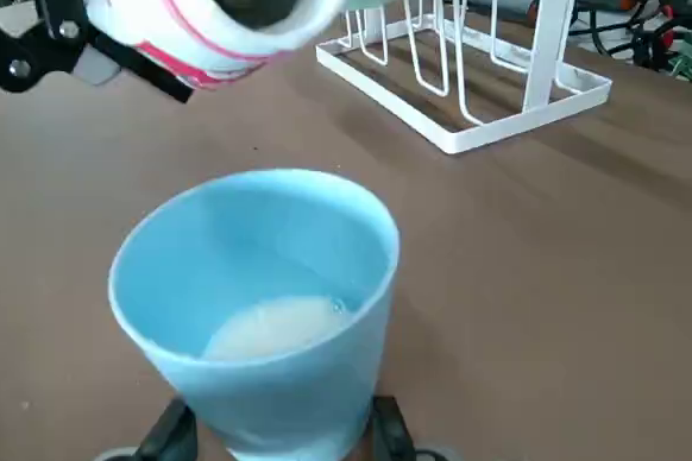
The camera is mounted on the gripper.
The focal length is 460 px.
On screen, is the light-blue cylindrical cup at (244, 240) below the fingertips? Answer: No
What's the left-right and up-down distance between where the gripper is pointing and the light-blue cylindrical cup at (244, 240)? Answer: 0.015 metres to the left; 0.057 metres up
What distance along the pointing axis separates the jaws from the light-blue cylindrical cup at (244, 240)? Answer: Approx. 0.011 metres
